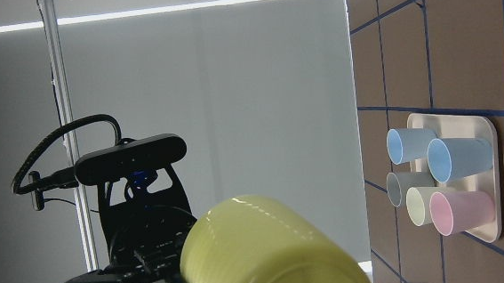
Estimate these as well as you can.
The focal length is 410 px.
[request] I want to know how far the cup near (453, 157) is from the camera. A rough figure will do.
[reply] 67 centimetres
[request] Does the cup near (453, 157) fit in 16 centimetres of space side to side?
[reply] yes
